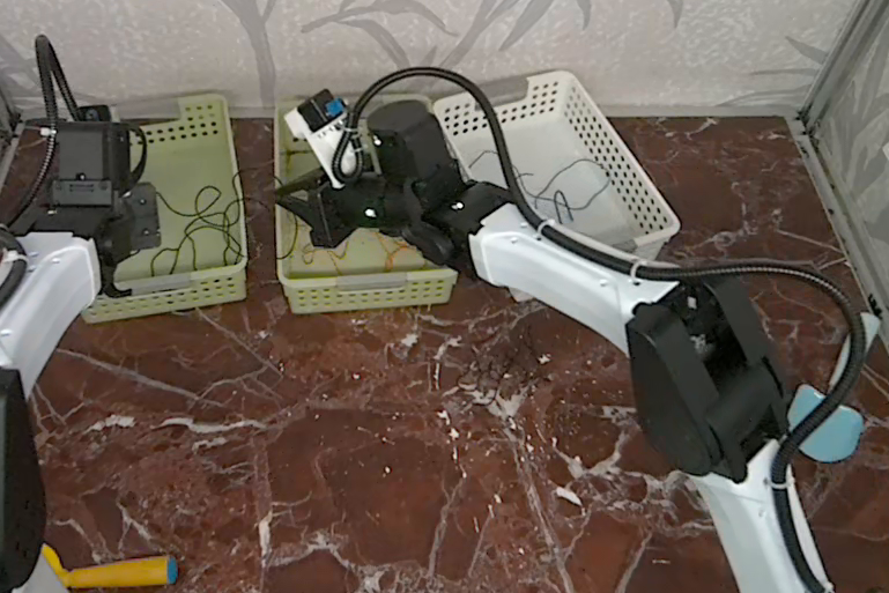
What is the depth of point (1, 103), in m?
1.233
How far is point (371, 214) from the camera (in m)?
0.831
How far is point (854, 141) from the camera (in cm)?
120.1
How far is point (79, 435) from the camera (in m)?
0.929
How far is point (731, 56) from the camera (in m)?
1.220
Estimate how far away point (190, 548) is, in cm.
85.1
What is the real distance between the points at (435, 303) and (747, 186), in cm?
47.4
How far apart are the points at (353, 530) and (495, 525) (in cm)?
14.5
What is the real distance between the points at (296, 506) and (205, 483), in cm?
10.0
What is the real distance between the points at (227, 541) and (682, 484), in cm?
47.6
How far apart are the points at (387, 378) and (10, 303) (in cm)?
50.4
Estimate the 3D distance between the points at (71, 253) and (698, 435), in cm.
45.9
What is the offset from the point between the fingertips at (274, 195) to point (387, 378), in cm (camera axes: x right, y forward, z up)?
12.4, 4.5, -20.9
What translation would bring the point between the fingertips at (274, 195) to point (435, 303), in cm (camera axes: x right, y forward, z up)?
18.2, 10.3, -13.1
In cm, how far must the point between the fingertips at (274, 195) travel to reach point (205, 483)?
31.1
